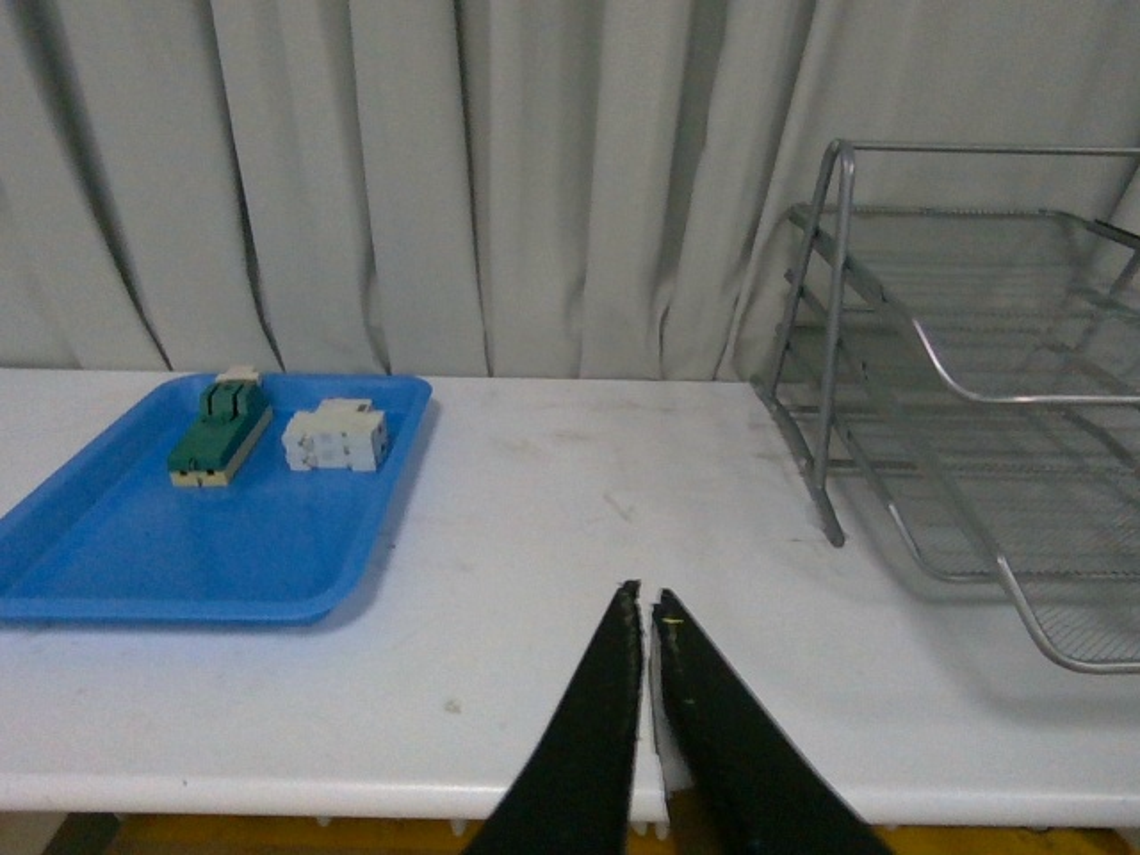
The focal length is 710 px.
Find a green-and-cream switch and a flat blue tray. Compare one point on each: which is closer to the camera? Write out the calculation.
Green-and-cream switch: at (219, 428), depth ≈ 60.1 cm
Flat blue tray: at (196, 517), depth ≈ 53.9 cm
Comparison: 53.9 < 60.1
Closer to the camera: flat blue tray
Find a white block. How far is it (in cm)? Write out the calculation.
Position in the image: (335, 437)
Edges: (282, 434), (387, 434)
Size in the image = 387 - 282 = 105 px
Real size ≈ 8.6 cm
Depth = focal length × real size / size in the image = 710 × 8.6 / 105 = 58.2 cm
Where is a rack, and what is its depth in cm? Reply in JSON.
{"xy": [962, 383], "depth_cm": 39.4}
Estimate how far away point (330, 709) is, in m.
0.390
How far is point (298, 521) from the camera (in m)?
0.535
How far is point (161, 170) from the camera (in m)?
0.624
